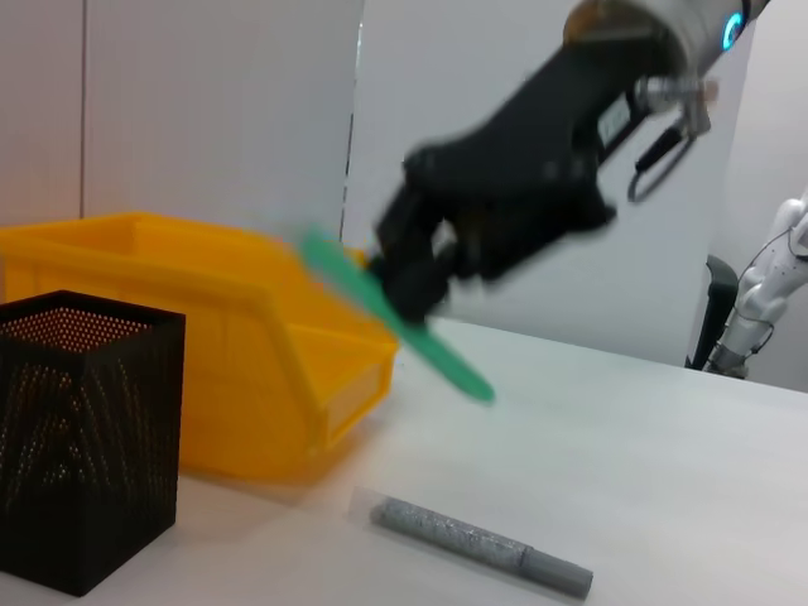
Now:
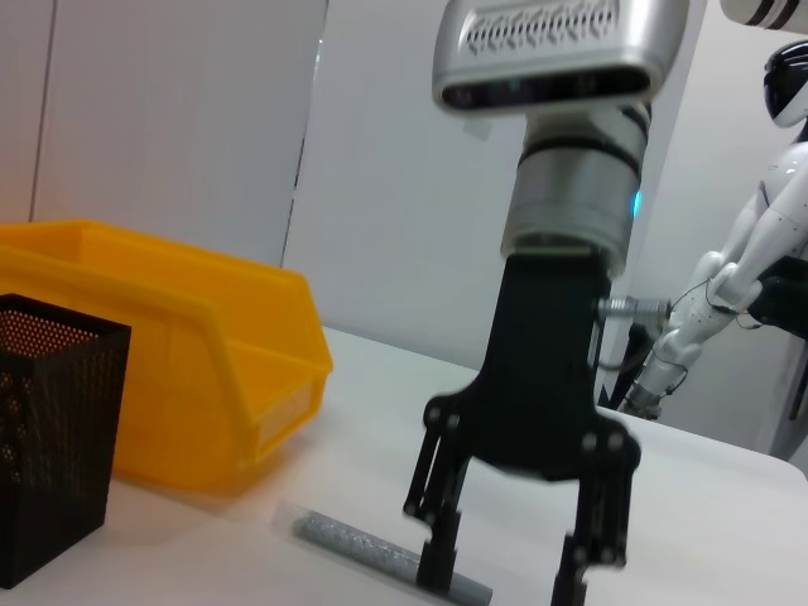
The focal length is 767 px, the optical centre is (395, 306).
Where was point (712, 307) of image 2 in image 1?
[796, 257]
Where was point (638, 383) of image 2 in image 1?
[721, 343]
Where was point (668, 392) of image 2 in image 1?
[754, 350]
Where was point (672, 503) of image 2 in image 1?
[780, 466]
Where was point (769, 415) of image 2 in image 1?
out of view
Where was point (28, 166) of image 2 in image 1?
[73, 160]
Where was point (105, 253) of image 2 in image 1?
[159, 244]
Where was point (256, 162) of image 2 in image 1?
[306, 142]
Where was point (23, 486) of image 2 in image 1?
[84, 489]
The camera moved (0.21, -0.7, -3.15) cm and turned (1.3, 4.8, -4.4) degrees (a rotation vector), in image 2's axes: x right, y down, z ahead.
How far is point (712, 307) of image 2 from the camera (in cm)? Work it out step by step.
In image 1: (796, 257)
Lens distortion: small
Without the rotation = (796, 257) rotated by (-1.3, -4.8, 4.4) degrees = (719, 303)
Parallax in x = 719 - 712 = 7 px, too small to triangulate
Depth ≈ 186.1 cm
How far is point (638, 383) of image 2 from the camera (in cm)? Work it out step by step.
In image 1: (721, 343)
Lens distortion: small
Without the rotation = (721, 343) rotated by (-1.3, -4.8, 4.4) degrees = (644, 381)
Parallax in x = 644 - 638 = 6 px, too small to triangulate
Depth ≈ 201.9 cm
